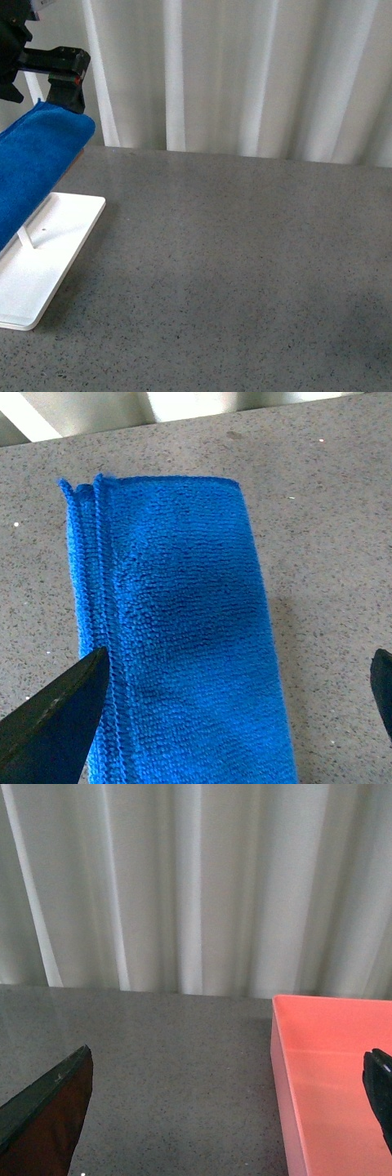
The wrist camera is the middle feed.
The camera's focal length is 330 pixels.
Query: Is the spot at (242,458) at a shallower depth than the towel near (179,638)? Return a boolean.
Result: False
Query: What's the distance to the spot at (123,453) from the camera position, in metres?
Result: 0.332 meters
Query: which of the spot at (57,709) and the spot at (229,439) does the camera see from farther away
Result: The spot at (229,439)
